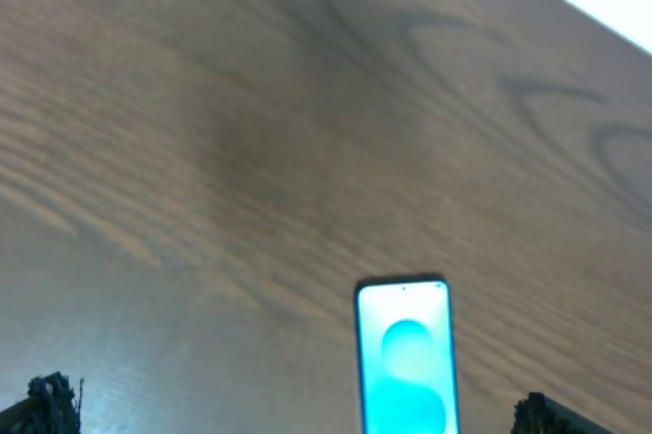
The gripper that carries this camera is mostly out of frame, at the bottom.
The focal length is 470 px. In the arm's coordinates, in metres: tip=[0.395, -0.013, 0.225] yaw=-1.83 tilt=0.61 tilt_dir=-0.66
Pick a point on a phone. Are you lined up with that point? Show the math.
Phone: at (403, 321)
Where the gripper would land, going straight down: (204, 338)
Error right in the image ≈ 0.144 m
Error up in the image ≈ 0.011 m
Image right, in the arm's axes = (cos(yaw), sin(yaw)) = (cos(-1.83), sin(-1.83)) = (-0.256, -0.967)
Image up, in the arm's axes = (-sin(yaw), cos(yaw)) = (0.967, -0.256)
Move = error right × image right + error up × image up = 0.144 × (-0.256, -0.967) + 0.011 × (0.967, -0.256) = (-0.026, -0.142) m
Goal = tip + move = (0.395, -0.013) + (-0.026, -0.142) = (0.369, -0.155) m
Distance to move = √((-0.026)² + (-0.142)²) = 0.144 m
Lined up (within 0.02 m)? 0.144 ≥ 0.02, so no
